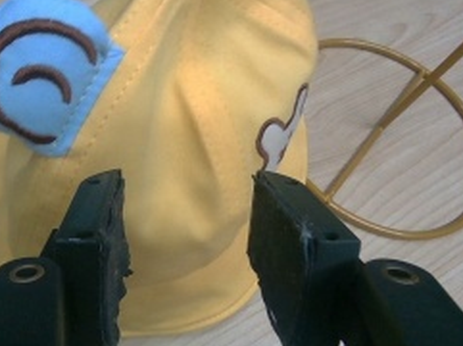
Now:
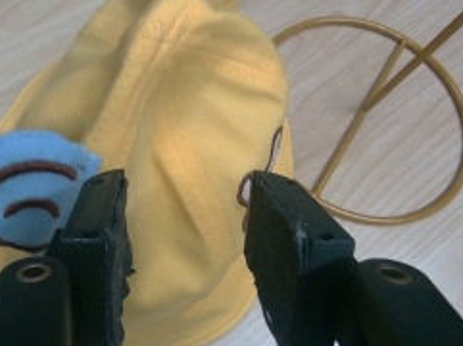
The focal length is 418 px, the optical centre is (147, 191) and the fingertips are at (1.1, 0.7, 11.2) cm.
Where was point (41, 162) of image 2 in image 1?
[63, 25]
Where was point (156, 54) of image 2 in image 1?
out of view
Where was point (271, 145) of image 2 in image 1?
[296, 98]
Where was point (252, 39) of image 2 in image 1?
out of view
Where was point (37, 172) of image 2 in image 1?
[57, 35]
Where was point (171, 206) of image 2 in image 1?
[187, 139]
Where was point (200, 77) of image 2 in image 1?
[231, 15]
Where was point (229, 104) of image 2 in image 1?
[257, 49]
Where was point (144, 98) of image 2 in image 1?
[176, 6]
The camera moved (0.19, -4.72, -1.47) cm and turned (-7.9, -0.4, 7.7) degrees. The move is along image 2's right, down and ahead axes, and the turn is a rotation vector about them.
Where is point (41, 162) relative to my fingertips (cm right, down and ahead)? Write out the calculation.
Same point in image 1: (63, 25)
Lens distortion: small
Without the rotation = (63, 25) rotated by (7.9, 0.4, -7.7) degrees = (34, -32)
Shift in y = -32 − 162 = -194 px
Pixels from centre = -32 − 191 = -223 px
Depth = (focal length × move down − pixels from centre × move ahead) ÷ shift = (418 × (-4.72) − (-223) × (-1.47)) ÷ (-194) = (-1972.96 − 327.81) ÷ (-194) = -2300.77 ÷ (-194) = 11.9 cm
Right of the camera = (x − centre x) × depth ÷ focal length = (41 − 147) × 11.9 ÷ 418 = -3.0 cm
Down from the camera = (y − centre y) × depth ÷ focal length = (162 − 191) × 11.9 ÷ 418 = -0.8 cm
Offset = (right, down, depth) − fingertips = (-3.0, -0.8, 11.9) − (1.1, 0.7, 11.2) = (-4.1, -1.5, 0.7) cm
Between the fingers? maybe
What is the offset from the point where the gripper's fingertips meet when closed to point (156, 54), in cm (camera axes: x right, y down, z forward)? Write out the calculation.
Same point in image 1: out of view, so can't triangulate
Estimated depth ≈ 13.5 cm
Right of the camera = (x − centre x) × depth ÷ focal length = (156 − 147) × 13.5 ÷ 418 = 0.3 cm
Down from the camera = (y − centre y) × depth ÷ focal length = (54 − 191) × 13.5 ÷ 418 = -4.4 cm
Offset = (right, down, depth) − fingertips = (0.3, -4.4, 13.5) − (1.1, 0.7, 11.2) = (-0.8, -5.1, 2.3) cm
Between the fingers? no
